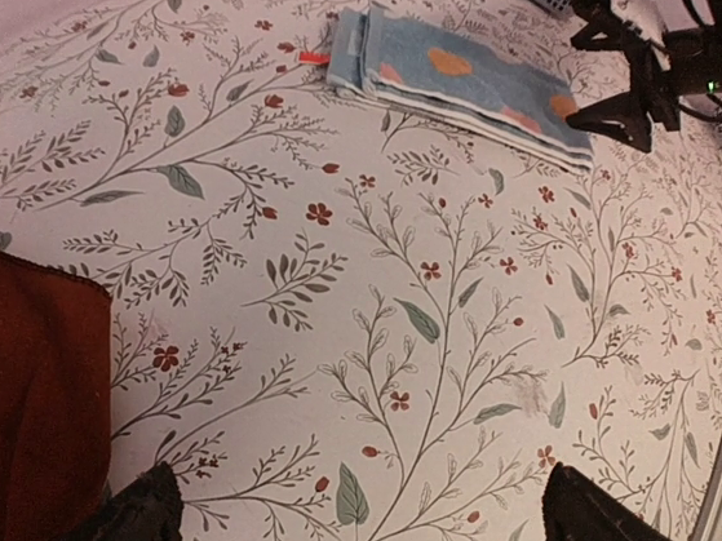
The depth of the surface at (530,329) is two hundred seventy-nine millimetres.
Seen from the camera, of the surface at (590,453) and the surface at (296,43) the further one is the surface at (296,43).
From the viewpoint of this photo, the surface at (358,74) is three hundred thirty-six millimetres away.
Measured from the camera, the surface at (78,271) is two hundred sixteen millimetres away.
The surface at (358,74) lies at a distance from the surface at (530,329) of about two hundred thirty-eight millimetres.
